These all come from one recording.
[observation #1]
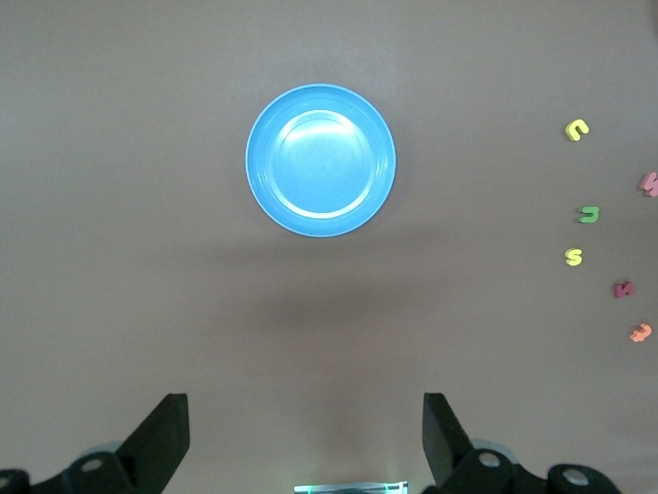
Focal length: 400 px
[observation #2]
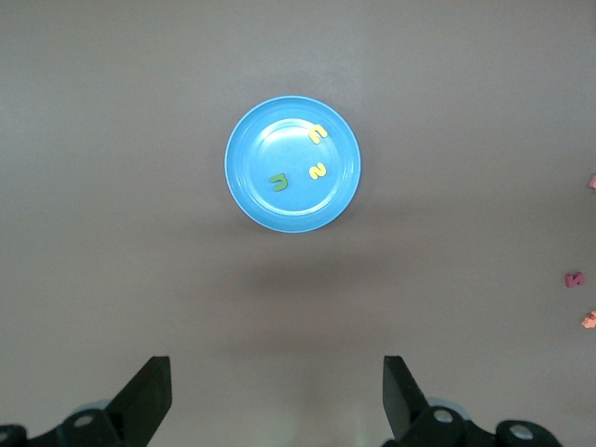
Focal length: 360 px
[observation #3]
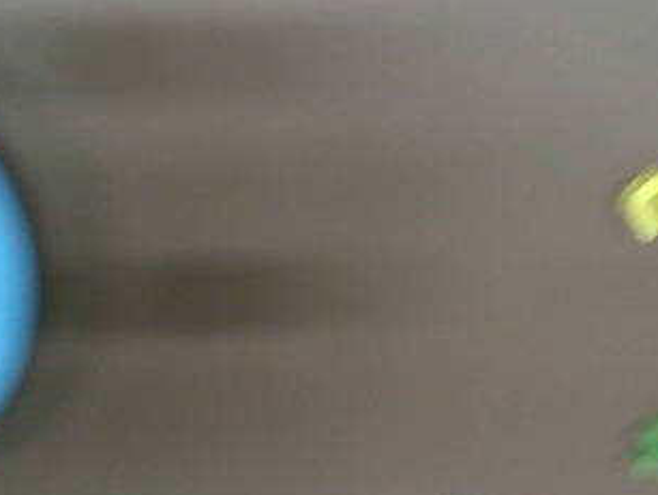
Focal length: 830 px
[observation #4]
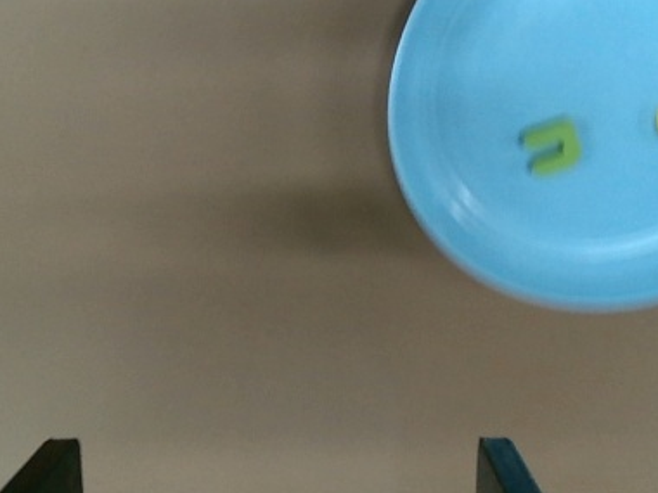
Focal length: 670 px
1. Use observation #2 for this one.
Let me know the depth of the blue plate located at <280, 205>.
0.552 m
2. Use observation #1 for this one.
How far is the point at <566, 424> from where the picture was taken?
0.644 m
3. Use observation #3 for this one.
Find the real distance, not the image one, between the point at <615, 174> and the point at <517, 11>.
0.083 m
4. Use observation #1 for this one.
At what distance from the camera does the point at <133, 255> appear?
0.570 m
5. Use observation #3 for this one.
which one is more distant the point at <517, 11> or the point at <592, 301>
the point at <592, 301>
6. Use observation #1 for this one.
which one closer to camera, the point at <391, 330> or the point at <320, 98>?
the point at <320, 98>
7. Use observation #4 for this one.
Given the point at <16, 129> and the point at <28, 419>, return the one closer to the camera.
the point at <16, 129>
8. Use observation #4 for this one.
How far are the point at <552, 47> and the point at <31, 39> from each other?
0.238 m
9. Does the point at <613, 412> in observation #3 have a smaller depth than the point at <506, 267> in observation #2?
yep
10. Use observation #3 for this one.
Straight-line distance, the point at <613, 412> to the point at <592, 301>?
0.060 m
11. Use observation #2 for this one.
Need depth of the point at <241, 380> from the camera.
0.624 m
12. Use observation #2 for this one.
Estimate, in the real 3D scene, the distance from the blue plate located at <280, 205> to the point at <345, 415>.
0.393 m
